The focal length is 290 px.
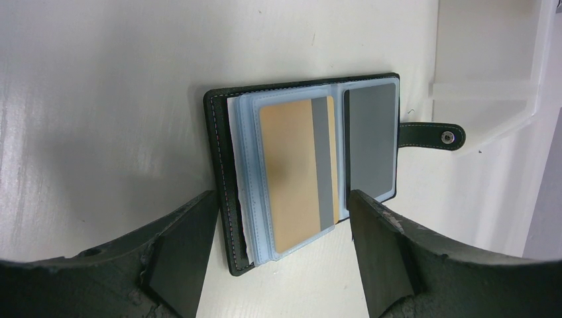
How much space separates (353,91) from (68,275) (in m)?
0.169

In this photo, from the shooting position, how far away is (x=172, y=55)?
128 millimetres

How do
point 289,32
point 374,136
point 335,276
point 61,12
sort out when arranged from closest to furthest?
point 61,12, point 289,32, point 374,136, point 335,276

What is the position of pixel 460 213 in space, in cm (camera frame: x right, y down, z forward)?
(21.6, 6.6, 35.0)

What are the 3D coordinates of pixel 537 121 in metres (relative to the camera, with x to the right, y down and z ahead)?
(0.419, -0.064, 0.472)

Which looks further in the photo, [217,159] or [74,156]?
[217,159]

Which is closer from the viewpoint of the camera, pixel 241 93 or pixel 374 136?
pixel 241 93

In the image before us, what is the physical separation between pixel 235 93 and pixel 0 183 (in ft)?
0.314

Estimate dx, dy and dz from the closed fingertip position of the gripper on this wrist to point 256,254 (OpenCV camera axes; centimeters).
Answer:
(-1.4, 3.4, 0.8)

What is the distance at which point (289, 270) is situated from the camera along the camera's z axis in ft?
0.638

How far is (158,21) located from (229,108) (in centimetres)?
4.7

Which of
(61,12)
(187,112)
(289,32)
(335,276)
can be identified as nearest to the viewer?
(61,12)

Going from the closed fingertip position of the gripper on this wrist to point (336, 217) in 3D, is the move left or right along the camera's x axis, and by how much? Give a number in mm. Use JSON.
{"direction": "right", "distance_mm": 36}

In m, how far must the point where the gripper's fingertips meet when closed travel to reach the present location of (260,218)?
0.018

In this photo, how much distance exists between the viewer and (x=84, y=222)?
119 mm

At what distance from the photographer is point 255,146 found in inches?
5.72

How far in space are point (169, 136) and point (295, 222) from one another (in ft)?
0.278

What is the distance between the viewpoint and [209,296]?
6.31 inches

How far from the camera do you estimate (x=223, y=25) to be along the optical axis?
13.9 cm

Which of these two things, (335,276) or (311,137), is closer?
(311,137)

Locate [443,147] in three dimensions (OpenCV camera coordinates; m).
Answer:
(0.125, -0.010, 0.224)

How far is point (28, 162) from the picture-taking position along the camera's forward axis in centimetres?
10.5

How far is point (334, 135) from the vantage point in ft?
0.584

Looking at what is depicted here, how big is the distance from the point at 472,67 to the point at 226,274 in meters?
0.248

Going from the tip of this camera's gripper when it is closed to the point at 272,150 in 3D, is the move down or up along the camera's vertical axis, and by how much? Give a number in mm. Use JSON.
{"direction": "up", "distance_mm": 23}

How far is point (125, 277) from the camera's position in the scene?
0.209 feet

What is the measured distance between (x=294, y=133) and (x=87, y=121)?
95 mm
